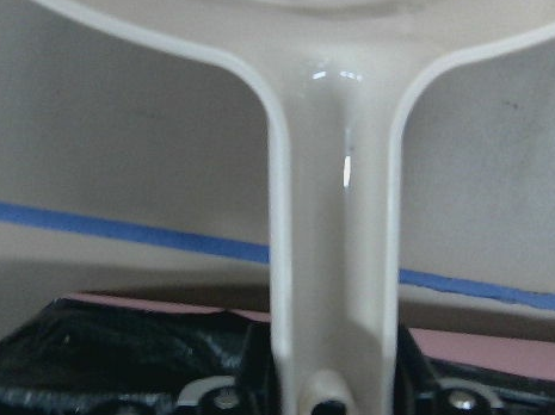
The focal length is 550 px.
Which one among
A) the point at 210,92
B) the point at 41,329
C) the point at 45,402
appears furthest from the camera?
the point at 210,92

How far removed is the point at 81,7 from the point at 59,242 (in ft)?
0.580

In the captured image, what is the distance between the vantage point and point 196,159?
25.8 centimetres

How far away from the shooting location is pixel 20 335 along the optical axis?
210 mm

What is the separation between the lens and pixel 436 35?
13.1cm

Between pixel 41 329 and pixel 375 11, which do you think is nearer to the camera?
pixel 375 11

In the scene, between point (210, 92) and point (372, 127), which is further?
point (210, 92)

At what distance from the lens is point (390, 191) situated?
124 mm

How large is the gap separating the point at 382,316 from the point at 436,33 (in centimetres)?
6.8

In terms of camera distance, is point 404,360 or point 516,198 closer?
point 404,360

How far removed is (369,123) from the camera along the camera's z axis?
0.414 ft

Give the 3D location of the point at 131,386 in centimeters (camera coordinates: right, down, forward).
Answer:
(-5.1, 6.2, 19.1)

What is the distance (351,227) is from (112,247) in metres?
0.165

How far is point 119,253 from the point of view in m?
0.264

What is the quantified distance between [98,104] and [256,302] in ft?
0.389

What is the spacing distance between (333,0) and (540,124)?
0.495 ft

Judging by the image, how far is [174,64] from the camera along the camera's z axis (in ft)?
0.820

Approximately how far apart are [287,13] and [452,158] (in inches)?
5.49

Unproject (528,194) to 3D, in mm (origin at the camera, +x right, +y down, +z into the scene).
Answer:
(122, -6, 266)

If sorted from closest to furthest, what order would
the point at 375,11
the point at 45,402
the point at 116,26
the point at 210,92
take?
the point at 116,26 → the point at 375,11 → the point at 45,402 → the point at 210,92

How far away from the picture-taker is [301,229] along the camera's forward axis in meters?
0.128

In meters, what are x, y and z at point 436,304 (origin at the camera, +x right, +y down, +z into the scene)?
(0.079, 0.048, 0.271)

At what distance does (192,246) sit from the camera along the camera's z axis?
0.866 feet
